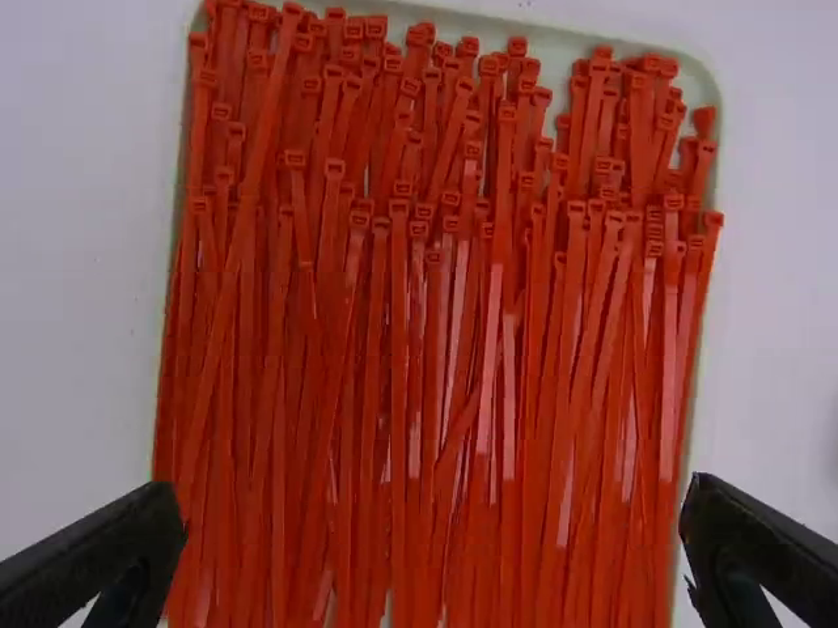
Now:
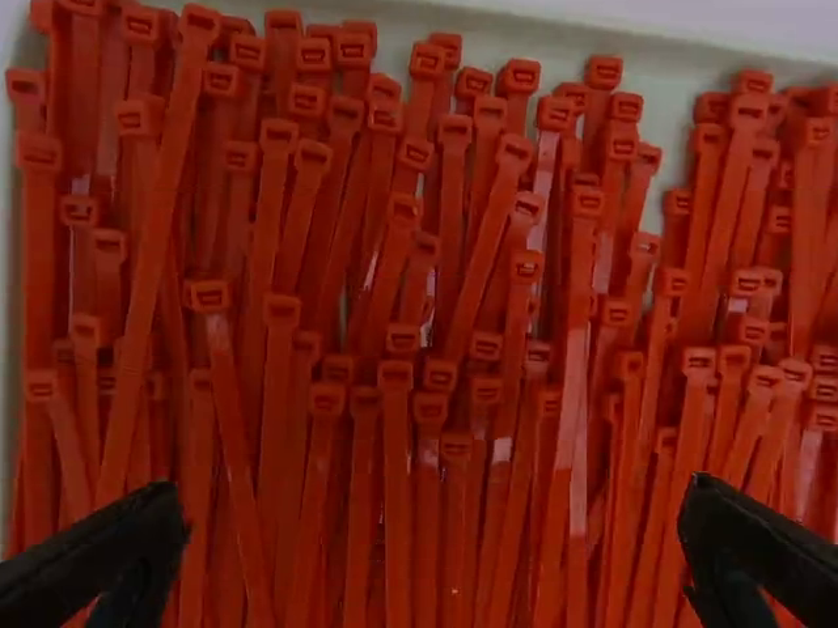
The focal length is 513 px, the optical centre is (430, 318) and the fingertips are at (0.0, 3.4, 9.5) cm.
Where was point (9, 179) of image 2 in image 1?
[185, 92]
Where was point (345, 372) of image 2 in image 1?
[369, 207]
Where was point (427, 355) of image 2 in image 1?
[416, 201]
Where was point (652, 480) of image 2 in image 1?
[553, 283]
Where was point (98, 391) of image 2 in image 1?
[228, 212]
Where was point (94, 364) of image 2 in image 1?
[227, 195]
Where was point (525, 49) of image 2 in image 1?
[472, 33]
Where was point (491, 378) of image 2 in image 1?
[454, 216]
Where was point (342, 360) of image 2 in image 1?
[367, 201]
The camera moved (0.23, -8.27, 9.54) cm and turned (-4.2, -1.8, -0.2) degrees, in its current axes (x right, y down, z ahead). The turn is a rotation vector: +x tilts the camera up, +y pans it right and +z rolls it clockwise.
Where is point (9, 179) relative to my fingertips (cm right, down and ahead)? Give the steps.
In image 1: (185, 92)
Lens distortion: small
With the camera's turn undone = (185, 92) rotated by (4.2, 1.8, 0.2) degrees = (197, 48)
Shift in x = 197 - 9 = 188 px
Pixels from centre = 197 - 430 = -233 px
Depth = (focal length × move right - pixels from centre × move ahead) / shift = (513 × 0.23 - (-233) × 9.54) / 188 = (117.99 - (-2222.82)) / 188 = 2340.81 / 188 = 12.5 cm
Right of the camera = (x - centre x) × depth / focal length = (9 - 430) × 12.5 / 513 = -10.3 cm
Down from the camera = (y - centre y) × depth / focal length = (179 - 318) × 12.5 / 513 = -3.4 cm
Offset = (right, down, depth) - fingertips = (-10.3, -3.4, 12.5) - (0.0, 3.4, 9.5) = (-10.3, -6.8, 3.0) cm
Between the fingers? no
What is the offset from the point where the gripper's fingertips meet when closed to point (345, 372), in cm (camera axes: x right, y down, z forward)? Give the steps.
In image 1: (369, 207)
Lens distortion: small
With the camera's turn undone = (369, 207) rotated by (4.2, 1.8, 0.2) degrees = (385, 167)
Shift in y = 167 - 372 = -205 px
Pixels from centre = 167 - 318 = -151 px
Depth = (focal length × move down - pixels from centre × move ahead) / shift = (513 × (-8.27) - (-151) × 9.54) / (-205) = (-4242.51 - (-1440.54)) / (-205) = -2801.97 / (-205) = 13.7 cm
Right of the camera = (x - centre x) × depth / focal length = (345 - 430) × 13.7 / 513 = -2.3 cm
Down from the camera = (y - centre y) × depth / focal length = (372 - 318) × 13.7 / 513 = 1.4 cm
Offset = (right, down, depth) - fingertips = (-2.3, 1.4, 13.7) - (0.0, 3.4, 9.5) = (-2.3, -2.0, 4.2) cm
Between the fingers? no
